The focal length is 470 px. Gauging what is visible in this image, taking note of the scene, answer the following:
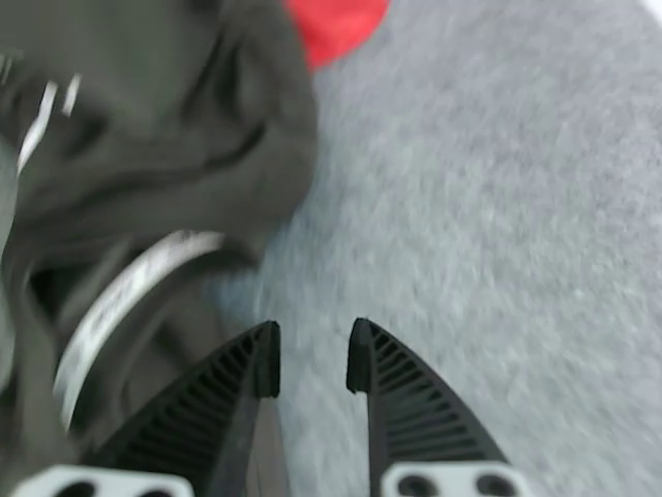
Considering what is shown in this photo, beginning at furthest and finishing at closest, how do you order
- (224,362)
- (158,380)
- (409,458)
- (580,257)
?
(580,257), (158,380), (224,362), (409,458)

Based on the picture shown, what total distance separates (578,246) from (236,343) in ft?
0.759

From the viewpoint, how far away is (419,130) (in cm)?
29.2

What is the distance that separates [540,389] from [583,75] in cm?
22.5

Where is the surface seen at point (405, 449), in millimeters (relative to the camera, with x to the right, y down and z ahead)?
(14, 36, 82)

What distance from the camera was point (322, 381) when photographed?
221 mm

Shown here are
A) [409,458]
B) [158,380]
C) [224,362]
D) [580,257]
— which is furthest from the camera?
[580,257]

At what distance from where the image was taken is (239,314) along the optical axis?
0.227 metres

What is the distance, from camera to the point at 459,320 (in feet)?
0.799

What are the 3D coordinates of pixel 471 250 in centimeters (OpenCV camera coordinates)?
(8.1, 0.3, 26.0)

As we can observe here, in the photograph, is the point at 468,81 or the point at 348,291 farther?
the point at 468,81

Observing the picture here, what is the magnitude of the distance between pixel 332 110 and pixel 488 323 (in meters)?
0.153

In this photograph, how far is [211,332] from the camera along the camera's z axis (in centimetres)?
22.1

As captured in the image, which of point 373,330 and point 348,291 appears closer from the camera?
point 373,330

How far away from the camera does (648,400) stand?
248mm

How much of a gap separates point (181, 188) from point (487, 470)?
0.180 meters

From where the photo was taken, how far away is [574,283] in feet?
0.865

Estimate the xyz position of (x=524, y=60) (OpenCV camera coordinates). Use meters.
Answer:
(0.139, -0.127, 0.327)

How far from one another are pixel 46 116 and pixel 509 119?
0.261 metres

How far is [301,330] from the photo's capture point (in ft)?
0.746

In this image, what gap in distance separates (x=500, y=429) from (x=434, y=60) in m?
0.230

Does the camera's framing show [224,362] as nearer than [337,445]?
Yes

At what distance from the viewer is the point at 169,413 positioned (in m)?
0.091
